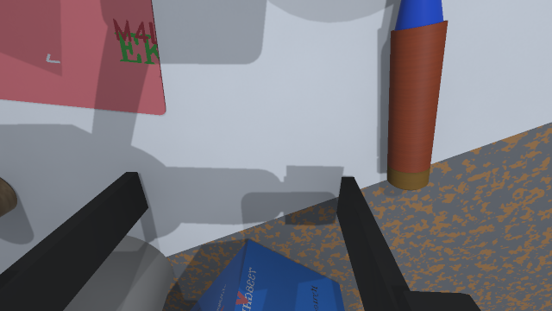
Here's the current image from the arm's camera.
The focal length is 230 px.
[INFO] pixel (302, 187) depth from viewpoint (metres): 0.123
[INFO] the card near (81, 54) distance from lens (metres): 0.097
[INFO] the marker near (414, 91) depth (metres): 0.082
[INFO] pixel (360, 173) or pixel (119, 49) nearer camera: pixel (119, 49)
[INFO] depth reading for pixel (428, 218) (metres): 0.129
